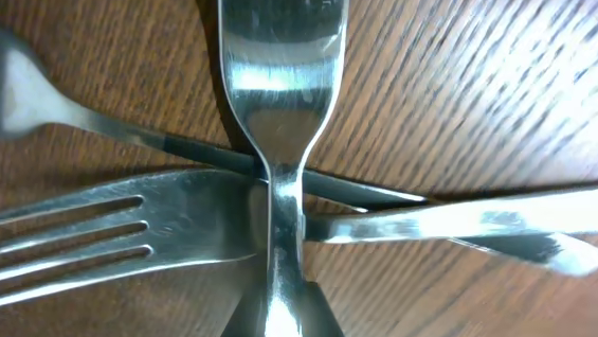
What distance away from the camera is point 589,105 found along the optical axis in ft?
0.30

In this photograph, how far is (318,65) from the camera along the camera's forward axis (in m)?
0.07

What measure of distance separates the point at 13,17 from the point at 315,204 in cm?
7.7

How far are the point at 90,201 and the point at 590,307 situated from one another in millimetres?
154

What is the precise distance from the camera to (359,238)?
0.09 meters

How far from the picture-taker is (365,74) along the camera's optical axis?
0.08 meters

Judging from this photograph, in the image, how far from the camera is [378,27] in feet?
0.25

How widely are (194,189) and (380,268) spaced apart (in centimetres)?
5.7

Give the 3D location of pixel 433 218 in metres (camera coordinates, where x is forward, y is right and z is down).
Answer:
(0.094, 0.036, 0.014)

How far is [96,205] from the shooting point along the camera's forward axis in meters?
0.08

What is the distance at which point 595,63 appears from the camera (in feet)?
0.29

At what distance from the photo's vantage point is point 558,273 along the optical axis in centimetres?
10.9

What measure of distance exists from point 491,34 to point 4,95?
0.358 feet

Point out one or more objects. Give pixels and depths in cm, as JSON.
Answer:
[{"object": "metal fork", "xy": [283, 46], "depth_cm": 7.2}, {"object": "long metal handle", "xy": [475, 220], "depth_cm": 9.6}]

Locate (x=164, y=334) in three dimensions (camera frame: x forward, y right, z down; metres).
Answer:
(0.097, -0.039, 0.048)
